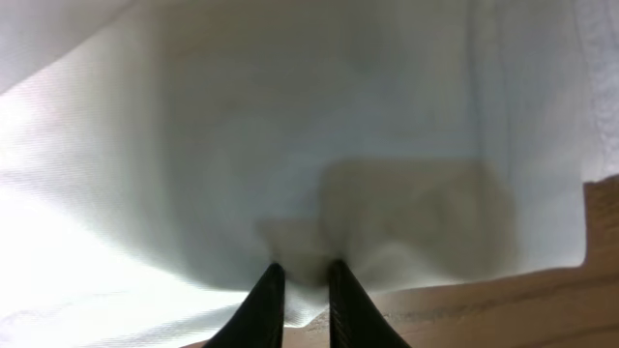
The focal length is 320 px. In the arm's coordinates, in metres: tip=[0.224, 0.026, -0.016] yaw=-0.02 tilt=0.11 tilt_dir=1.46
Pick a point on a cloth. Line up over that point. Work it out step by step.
Cloth: pixel (300, 133)
Going straight down, the gripper lands at: (305, 286)
Error right in the picture ≈ -0.002 m
Error up in the picture ≈ 0.047 m
Picture right, in the arm's axes = (cos(yaw), sin(yaw)) = (cos(-0.02), sin(-0.02)) = (1.000, -0.020)
Picture up, in the arm's axes = (-sin(yaw), cos(yaw)) = (0.020, 1.000)
Move = error right × picture right + error up × picture up = -0.002 × (1.000, -0.020) + 0.047 × (0.020, 1.000) = (-0.001, 0.047) m
New position = tip + move = (0.224, 0.026) + (-0.001, 0.047) = (0.223, 0.073) m
Length of the move = √((-0.001)² + 0.047²) = 0.047 m
Lined up before the move (within 0.02 m)? 0.047 ≥ 0.02, so no
